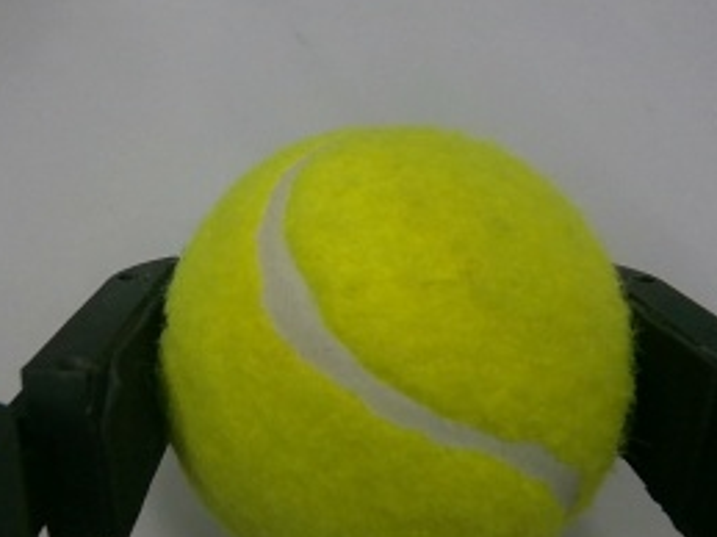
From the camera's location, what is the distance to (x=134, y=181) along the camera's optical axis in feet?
0.468

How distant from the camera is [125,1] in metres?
0.167

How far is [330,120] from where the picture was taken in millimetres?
150

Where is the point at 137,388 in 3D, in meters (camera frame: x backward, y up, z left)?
(-0.071, -0.015, 0.027)

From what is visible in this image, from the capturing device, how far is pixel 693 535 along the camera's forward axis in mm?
75

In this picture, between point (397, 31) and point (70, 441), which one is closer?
point (70, 441)

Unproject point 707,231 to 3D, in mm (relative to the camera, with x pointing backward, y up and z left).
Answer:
(-138, 8, -78)

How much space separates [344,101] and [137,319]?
9.6 centimetres

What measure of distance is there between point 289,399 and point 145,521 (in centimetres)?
7.5

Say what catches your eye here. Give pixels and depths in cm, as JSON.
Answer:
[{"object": "tennis ball", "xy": [400, 363], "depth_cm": 5.4}]

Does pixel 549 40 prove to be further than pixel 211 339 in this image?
Yes

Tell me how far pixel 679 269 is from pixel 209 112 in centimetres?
11.6

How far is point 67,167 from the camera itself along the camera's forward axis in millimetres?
144

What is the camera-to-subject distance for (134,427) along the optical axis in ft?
0.231

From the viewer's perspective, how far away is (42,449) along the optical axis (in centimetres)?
6.2

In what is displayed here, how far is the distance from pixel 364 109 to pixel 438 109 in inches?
0.74

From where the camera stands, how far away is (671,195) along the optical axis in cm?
14.2

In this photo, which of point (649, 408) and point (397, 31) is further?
point (397, 31)
